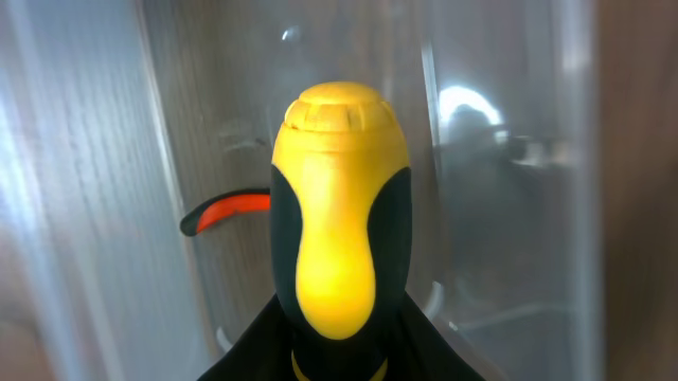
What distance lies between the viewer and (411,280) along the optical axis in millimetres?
227

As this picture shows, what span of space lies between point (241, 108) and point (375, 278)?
0.16 m

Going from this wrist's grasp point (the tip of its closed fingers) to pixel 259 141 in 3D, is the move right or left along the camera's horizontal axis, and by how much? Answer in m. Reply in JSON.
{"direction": "left", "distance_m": 0.045}

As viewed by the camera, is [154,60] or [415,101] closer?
[154,60]

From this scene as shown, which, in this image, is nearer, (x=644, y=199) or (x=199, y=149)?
(x=199, y=149)

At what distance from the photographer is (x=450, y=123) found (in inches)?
8.60

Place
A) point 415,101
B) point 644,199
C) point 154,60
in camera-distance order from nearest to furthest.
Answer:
point 154,60 < point 415,101 < point 644,199

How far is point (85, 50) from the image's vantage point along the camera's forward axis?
18.3cm

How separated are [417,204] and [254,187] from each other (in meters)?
0.10

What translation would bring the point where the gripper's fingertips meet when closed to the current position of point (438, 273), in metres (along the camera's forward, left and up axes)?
(0.135, -0.069, -0.022)

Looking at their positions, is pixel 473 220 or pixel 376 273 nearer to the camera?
pixel 376 273

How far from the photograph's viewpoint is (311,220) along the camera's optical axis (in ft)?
0.20

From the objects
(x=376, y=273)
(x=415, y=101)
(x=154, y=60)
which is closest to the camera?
(x=376, y=273)

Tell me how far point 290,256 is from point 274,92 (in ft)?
0.51

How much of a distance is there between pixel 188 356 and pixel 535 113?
27.2cm

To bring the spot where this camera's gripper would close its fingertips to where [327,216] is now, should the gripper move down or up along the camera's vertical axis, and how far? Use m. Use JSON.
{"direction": "up", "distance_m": 0.030}

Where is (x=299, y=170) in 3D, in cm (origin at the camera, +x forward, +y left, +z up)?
(6.2, 0.7, 0.3)

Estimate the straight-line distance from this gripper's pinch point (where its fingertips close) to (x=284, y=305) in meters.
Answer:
0.03

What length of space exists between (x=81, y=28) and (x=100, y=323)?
166mm

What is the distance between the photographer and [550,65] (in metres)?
0.22

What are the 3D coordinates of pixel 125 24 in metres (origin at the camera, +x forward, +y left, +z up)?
(0.184, 0.114, 0.089)

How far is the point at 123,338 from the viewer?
0.20 metres

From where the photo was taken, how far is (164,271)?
0.665ft

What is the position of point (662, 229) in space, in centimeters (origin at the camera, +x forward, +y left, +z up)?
(25.4, -24.4, -3.0)

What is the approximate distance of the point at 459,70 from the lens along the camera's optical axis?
21.5cm

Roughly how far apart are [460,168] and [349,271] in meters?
0.18

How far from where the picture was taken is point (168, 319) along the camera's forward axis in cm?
20.6
